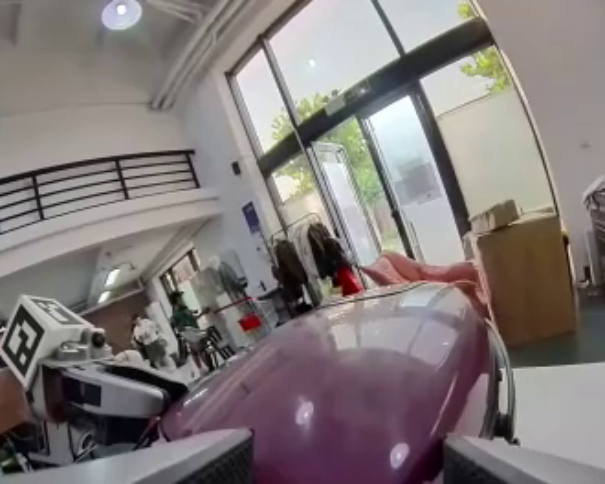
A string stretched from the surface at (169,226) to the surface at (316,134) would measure 2.69 metres.
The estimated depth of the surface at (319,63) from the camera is 3.53 metres.
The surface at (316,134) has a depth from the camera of 3.73 metres.
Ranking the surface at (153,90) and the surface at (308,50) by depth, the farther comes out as the surface at (153,90).
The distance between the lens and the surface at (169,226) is 4.49 metres.
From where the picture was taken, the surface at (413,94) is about 2.82 metres away.
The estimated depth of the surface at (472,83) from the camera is 2.42 metres.
